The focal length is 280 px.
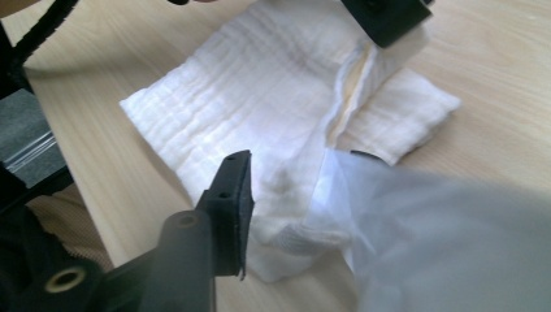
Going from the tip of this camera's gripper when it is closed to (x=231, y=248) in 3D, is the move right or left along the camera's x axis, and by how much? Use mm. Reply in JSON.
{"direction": "left", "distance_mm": 20}

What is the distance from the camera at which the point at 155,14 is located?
258mm

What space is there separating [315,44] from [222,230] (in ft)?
0.465

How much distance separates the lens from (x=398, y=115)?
0.483ft

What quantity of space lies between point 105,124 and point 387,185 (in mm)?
183

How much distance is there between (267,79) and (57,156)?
4.214ft

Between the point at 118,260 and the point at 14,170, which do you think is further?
the point at 14,170

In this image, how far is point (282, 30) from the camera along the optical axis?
0.188m

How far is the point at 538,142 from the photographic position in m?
0.135

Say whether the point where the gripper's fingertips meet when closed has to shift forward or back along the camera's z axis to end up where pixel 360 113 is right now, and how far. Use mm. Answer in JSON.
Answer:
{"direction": "forward", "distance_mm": 40}

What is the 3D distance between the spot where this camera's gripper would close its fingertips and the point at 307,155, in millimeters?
19

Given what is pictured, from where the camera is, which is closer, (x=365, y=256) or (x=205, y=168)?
(x=365, y=256)

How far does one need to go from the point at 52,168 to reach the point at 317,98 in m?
1.295

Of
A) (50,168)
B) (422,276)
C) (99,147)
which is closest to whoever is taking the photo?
(422,276)

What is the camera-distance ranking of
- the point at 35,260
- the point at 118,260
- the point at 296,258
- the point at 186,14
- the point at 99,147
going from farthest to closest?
the point at 186,14
the point at 35,260
the point at 99,147
the point at 118,260
the point at 296,258

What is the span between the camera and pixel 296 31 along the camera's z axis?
0.183m

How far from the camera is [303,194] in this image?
11.5cm

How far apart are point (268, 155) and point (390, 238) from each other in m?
0.069

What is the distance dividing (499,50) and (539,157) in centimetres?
7.4

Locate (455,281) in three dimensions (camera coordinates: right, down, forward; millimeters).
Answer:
(58, 40, 90)

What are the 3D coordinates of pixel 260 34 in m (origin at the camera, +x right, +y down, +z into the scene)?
(-0.010, -0.083, 0.192)

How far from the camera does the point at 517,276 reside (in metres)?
0.088

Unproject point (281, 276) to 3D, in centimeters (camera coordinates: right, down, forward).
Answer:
(0.3, 5.3, 12.3)

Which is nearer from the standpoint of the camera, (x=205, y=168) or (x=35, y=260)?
(x=205, y=168)

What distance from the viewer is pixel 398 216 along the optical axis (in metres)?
0.107

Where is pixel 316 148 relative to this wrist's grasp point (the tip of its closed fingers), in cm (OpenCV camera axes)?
(1.0, -1.0, 1.8)

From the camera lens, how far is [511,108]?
14.6 centimetres
